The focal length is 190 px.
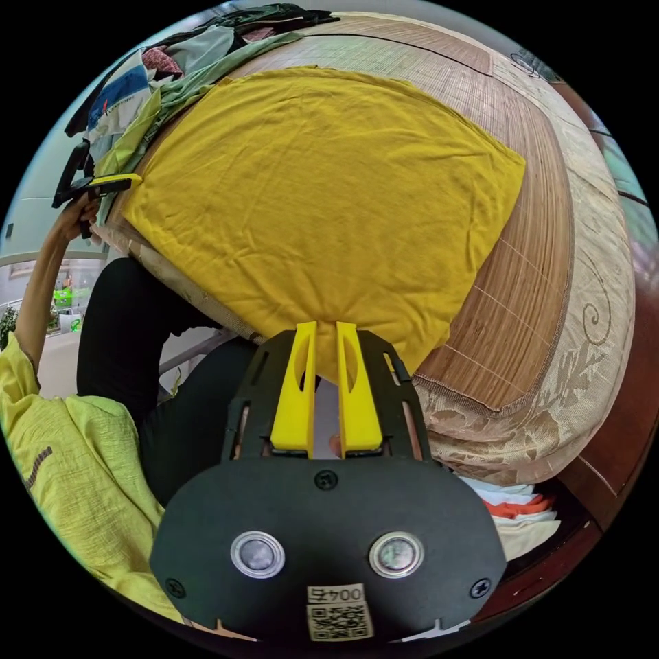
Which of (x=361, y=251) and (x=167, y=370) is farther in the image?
(x=167, y=370)

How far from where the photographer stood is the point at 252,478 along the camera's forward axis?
0.143 ft

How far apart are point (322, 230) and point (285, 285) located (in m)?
0.072

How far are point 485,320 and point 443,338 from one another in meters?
0.068

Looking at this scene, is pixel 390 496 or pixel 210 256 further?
pixel 210 256

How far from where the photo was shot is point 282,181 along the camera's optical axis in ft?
0.601

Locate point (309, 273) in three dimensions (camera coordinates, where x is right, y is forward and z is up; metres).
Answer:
(-0.022, 0.194, 0.064)

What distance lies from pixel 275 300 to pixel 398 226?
15.3cm

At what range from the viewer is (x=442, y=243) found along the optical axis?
0.550ft

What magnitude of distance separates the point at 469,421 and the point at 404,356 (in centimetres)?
14.5

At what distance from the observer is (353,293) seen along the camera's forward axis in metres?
0.191

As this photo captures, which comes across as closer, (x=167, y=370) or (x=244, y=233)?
(x=244, y=233)

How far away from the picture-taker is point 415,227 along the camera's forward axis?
171mm

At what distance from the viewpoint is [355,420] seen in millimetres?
67

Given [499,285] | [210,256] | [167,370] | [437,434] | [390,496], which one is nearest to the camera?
[390,496]

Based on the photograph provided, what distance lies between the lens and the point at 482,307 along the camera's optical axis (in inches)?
7.02

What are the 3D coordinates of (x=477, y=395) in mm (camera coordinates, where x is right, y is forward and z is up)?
(181, 188, -75)

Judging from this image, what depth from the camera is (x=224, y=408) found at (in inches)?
7.73

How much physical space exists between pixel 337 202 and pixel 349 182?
3.1 cm

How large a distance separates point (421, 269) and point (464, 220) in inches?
3.29

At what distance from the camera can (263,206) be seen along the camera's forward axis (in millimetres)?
191

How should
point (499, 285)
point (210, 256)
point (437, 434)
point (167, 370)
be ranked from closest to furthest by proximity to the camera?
point (499, 285) → point (210, 256) → point (437, 434) → point (167, 370)

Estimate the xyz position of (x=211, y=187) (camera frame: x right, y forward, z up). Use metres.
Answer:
(-0.169, 0.193, 0.209)
